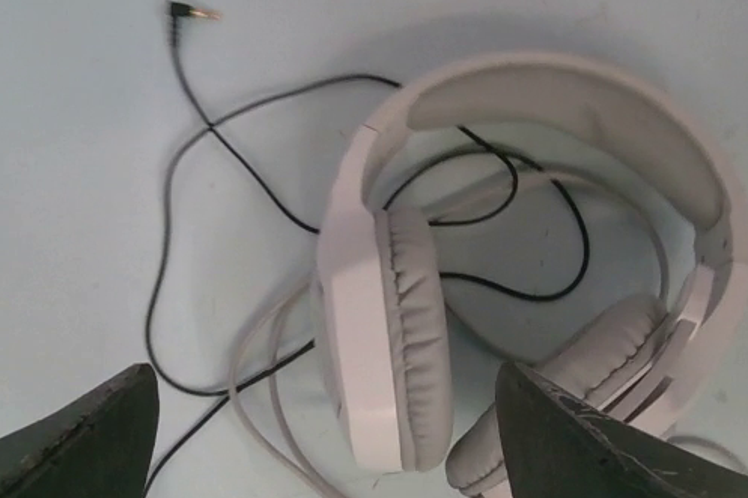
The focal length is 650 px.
- If we cropped this photo down to only its left half, would the white headphones still be in it?
= no
- Would a person facing the camera need to reach to their left to get the white headphones?
= yes
